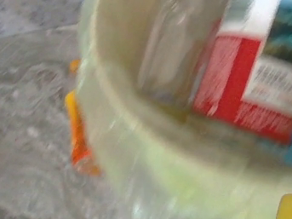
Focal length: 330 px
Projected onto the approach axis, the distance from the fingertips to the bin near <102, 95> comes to 10.6 cm.
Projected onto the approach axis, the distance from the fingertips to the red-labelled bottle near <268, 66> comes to 10.4 cm.
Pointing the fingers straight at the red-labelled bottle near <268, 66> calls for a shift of 8.3 cm right and 0.3 cm up.
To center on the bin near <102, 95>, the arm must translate left.
